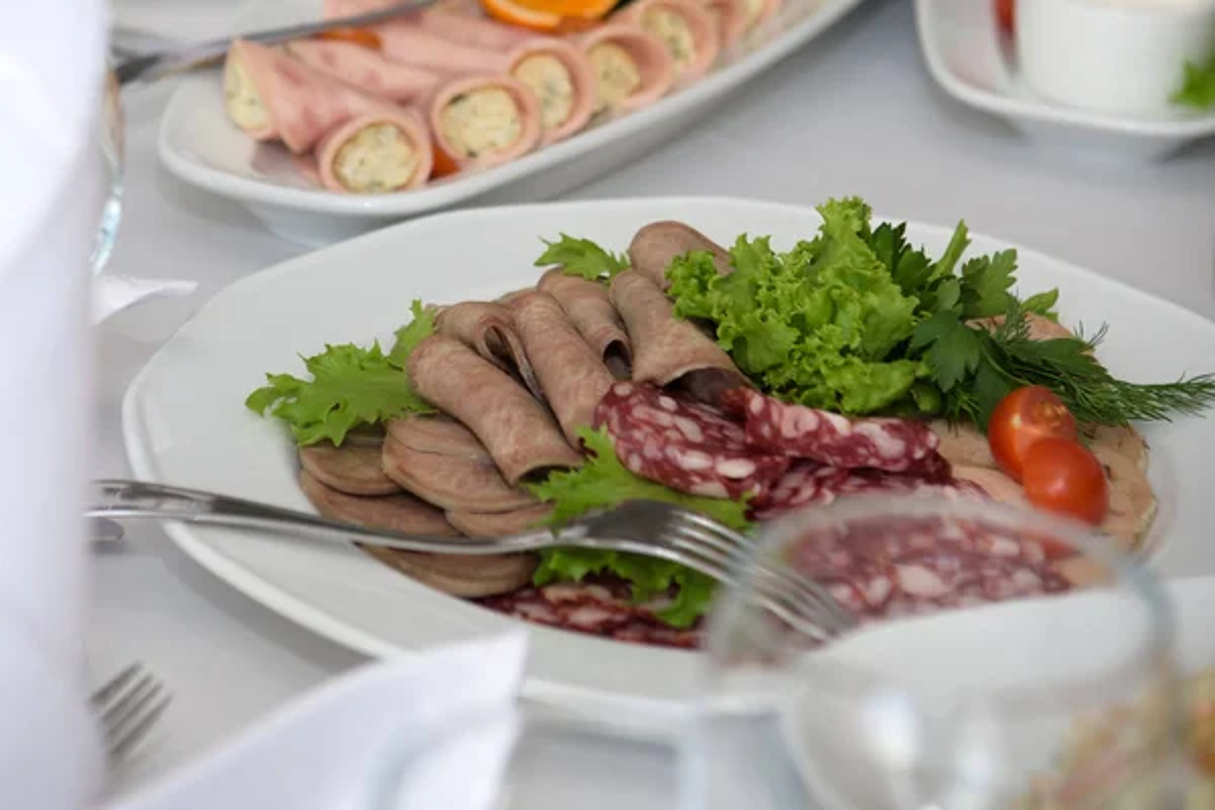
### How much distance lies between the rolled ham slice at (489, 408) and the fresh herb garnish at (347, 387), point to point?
Straight line: 4.5cm.

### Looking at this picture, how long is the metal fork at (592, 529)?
It measures roughly 18.4cm.

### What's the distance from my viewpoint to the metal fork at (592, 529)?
57.5cm.

